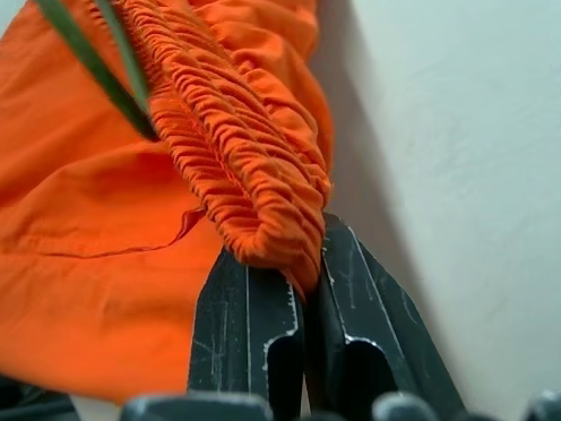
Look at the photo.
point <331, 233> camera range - 2.9in
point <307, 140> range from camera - 3.7in
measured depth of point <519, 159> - 7.8in
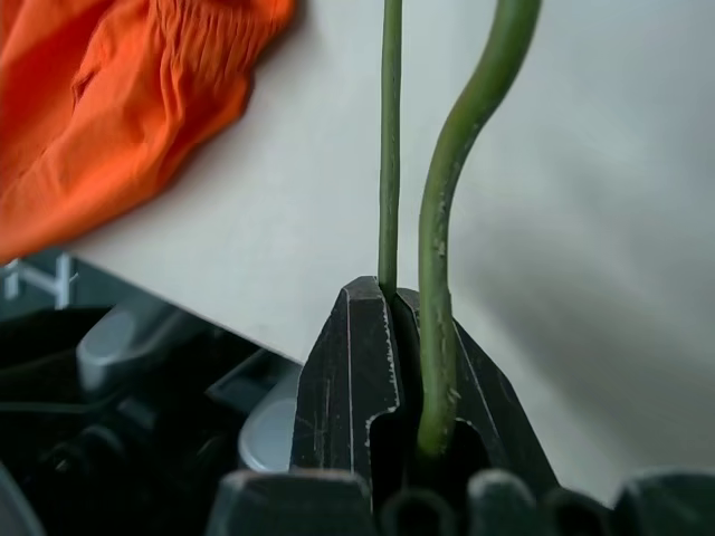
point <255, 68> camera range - 7.6in
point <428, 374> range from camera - 2.4in
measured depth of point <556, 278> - 5.5in
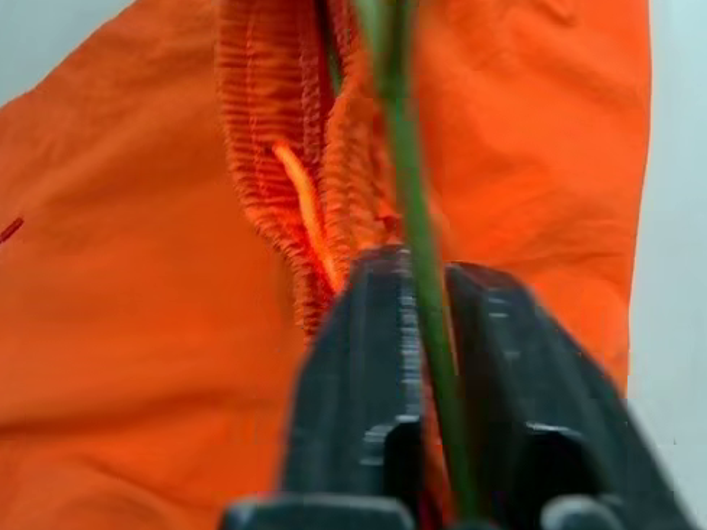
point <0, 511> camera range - 7.8in
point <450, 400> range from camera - 3.2in
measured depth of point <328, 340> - 2.7in
